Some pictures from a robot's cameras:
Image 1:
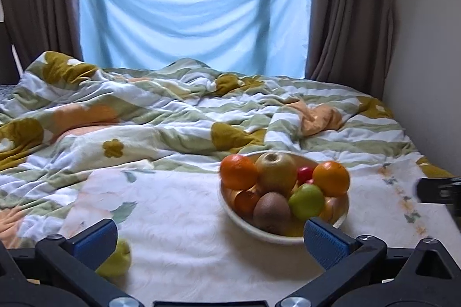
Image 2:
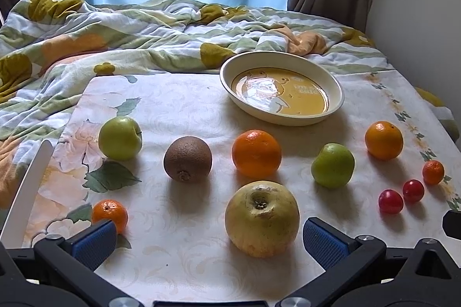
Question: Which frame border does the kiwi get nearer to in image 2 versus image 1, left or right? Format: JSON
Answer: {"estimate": "left"}

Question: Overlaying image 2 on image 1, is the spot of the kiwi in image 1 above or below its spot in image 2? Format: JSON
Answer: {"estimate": "below"}

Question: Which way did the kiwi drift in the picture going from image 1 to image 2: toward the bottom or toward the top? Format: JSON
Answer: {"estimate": "toward the top"}

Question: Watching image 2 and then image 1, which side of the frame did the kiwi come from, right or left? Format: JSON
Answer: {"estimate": "left"}

